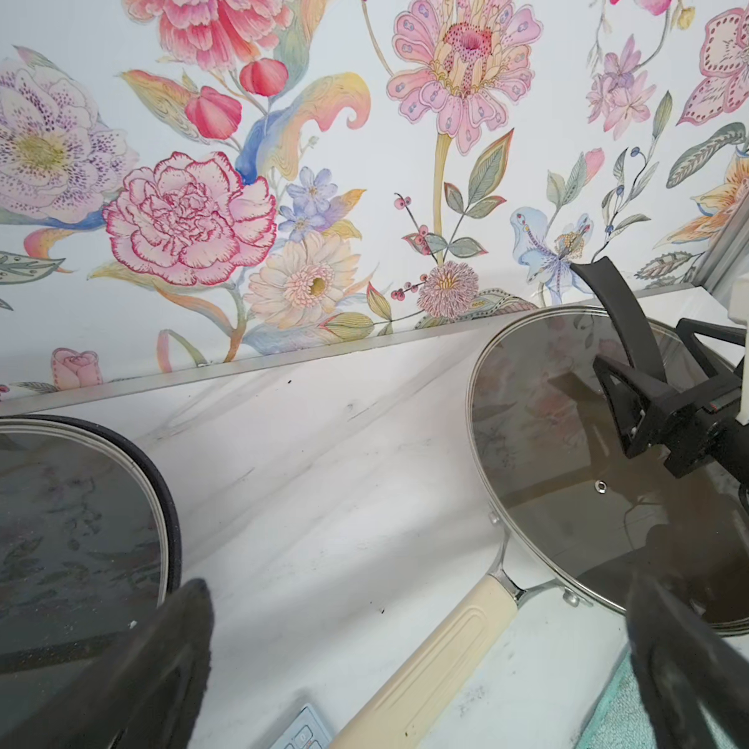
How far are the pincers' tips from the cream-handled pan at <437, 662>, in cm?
17.8 centimeters
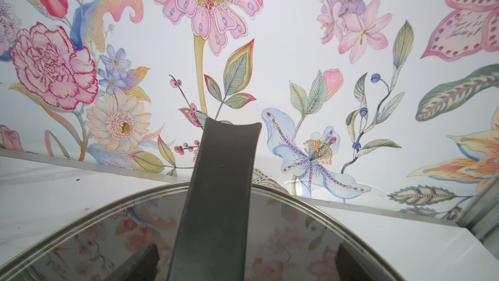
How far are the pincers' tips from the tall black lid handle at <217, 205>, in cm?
3.1 centimeters
